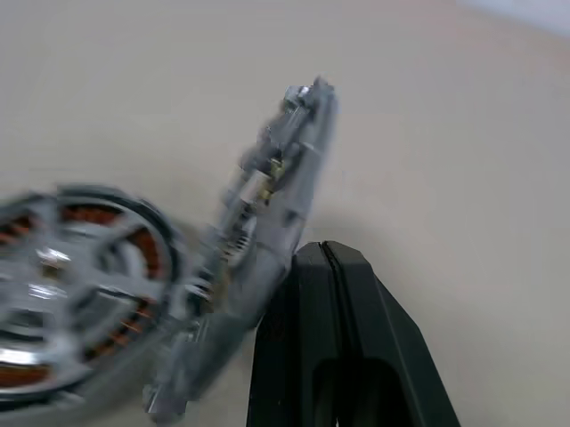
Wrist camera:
Query: am i right that the spot at pixel x=38, y=380 is further from camera than the spot at pixel x=69, y=241
Result: no
Query: What's the camera depth reading for the spot at pixel x=160, y=320? Round it.
Result: about 12 centimeters
Query: Quick one: the spot at pixel x=324, y=289 nearer the lens than the spot at pixel x=329, y=116?
Result: yes
